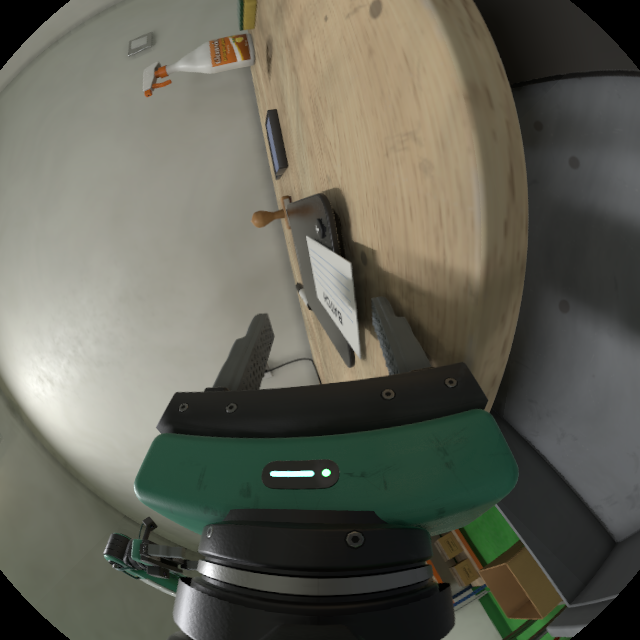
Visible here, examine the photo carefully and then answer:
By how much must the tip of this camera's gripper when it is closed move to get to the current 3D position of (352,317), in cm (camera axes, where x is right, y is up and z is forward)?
(2.3, 0.0, 0.8)

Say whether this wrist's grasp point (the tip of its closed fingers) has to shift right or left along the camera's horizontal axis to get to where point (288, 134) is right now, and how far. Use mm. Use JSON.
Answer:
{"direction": "left", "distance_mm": 44}

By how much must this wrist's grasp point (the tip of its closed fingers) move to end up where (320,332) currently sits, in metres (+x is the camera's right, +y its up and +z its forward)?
(0.000, -0.027, 0.331)

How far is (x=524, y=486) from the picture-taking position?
0.147m

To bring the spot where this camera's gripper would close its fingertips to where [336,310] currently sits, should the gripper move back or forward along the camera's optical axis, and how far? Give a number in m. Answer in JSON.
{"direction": "forward", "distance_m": 0.050}

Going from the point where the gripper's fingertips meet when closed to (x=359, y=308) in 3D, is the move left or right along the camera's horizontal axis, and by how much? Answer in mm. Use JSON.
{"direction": "right", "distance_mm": 35}

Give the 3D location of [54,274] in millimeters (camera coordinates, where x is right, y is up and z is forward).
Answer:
(-935, 160, 481)

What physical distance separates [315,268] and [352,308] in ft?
0.336

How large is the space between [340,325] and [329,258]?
6.1 cm

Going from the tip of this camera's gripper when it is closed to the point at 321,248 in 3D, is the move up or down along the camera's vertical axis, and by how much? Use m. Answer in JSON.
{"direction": "up", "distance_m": 0.060}

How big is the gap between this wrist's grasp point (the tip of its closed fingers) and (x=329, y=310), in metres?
0.081

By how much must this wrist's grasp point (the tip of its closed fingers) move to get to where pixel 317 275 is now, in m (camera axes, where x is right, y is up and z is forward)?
(-0.003, 0.045, 0.090)

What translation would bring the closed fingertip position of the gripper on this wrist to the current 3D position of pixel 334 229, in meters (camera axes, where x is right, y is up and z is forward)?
(0.010, 0.066, 0.009)

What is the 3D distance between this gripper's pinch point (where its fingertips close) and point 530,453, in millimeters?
285

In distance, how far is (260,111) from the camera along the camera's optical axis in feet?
1.503

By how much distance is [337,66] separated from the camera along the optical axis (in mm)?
96

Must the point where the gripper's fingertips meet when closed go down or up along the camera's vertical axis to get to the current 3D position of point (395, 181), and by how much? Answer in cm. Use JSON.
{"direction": "up", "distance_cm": 6.6}

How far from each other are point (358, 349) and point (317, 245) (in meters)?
0.101

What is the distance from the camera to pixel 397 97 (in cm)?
7.1

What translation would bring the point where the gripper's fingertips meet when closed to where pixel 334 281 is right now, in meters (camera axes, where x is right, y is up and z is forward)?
(0.011, 0.029, 0.029)
